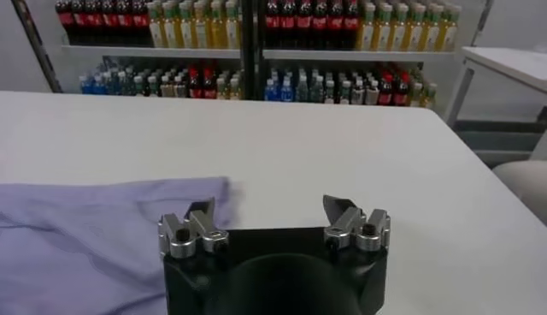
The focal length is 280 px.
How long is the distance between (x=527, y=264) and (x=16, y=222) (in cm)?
56.3

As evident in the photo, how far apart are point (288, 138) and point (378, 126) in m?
0.181

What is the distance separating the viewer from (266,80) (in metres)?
1.462

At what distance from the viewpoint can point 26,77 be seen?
2080 millimetres

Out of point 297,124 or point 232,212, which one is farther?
point 297,124

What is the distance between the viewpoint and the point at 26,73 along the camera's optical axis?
2058mm

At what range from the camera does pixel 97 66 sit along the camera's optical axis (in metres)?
1.550

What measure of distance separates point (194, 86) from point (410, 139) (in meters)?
1.181

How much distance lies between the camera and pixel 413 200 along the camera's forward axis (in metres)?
0.367

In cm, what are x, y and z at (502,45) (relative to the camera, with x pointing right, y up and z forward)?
(149.0, 75.9, 182.6)

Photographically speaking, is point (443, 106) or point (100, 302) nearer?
point (100, 302)

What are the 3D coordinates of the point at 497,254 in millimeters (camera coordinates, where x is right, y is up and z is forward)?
(239, -99, 299)

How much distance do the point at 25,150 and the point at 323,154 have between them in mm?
478

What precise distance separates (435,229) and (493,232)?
6.7 centimetres

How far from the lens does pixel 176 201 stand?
35.7cm

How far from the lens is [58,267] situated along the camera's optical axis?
0.276m

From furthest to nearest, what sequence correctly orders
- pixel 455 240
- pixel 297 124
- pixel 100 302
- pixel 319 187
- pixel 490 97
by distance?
pixel 490 97, pixel 297 124, pixel 319 187, pixel 455 240, pixel 100 302

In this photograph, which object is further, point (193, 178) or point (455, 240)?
point (193, 178)

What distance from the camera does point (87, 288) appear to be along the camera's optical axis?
0.258 meters

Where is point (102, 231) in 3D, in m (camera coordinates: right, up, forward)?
(-0.194, -0.078, 0.314)

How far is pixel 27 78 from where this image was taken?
81.82 inches

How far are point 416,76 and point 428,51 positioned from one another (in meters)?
0.207

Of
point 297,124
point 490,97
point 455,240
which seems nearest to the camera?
point 455,240
